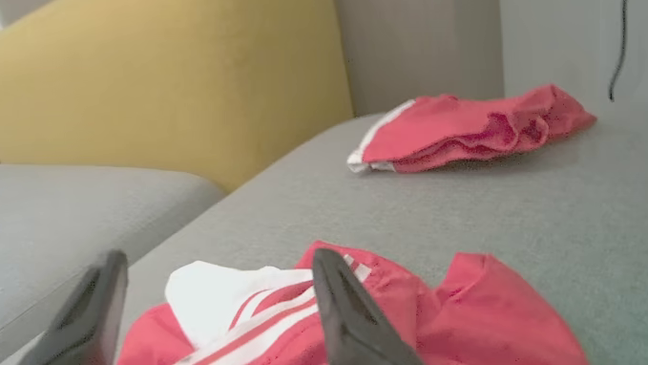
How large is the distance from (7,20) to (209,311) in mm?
1819

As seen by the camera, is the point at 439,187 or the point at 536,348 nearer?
the point at 536,348

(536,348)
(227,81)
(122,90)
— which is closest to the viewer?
(536,348)

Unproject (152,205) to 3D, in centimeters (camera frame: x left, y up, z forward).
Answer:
(24.5, -3.2, 64.3)

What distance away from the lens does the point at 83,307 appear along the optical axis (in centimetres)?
7.8

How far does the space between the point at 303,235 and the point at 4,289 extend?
0.377 m

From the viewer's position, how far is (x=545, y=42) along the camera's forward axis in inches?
33.02

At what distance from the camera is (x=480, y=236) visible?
347 mm

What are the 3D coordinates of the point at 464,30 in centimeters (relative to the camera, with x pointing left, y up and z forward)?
(-21.1, 23.4, 81.2)

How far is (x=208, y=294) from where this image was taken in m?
0.213

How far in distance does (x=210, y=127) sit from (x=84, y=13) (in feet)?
1.146

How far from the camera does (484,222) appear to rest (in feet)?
1.197

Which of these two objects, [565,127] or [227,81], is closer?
[565,127]

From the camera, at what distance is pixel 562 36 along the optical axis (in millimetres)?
822

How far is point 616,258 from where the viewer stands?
313mm

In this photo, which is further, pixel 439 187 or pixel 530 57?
pixel 530 57

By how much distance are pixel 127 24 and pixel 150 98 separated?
125mm

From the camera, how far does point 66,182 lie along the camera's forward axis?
79.5cm

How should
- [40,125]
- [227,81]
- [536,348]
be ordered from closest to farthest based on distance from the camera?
[536,348] → [227,81] → [40,125]

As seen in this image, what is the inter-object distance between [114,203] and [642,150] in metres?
0.595

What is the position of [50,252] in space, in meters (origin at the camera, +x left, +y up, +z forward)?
(0.348, -0.087, 0.537)

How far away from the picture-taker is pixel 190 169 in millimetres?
809

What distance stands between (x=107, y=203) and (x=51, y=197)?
6.28 inches
